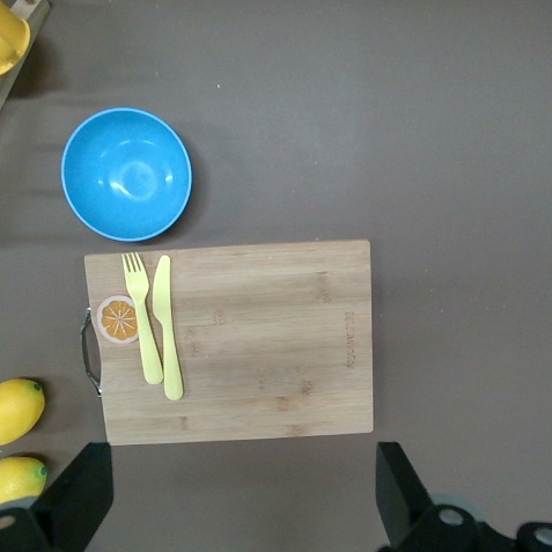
Which way must you shift to be aligned with the cutting board at pixel x=273, y=318: left or right?
=> Right, judging by the image.
Side offset from my fingertips to the orange at pixel x=116, y=311 in cm?
=> Something like 17.3 cm to the left.
Tell me the distance from the viewpoint to the orange at pixel x=116, y=311. In cm, please.
=> 52.2 cm from the camera.
Let me know the depth of the cutting board at pixel x=273, y=318. In cm, please.
=> About 52.7 cm from the camera.
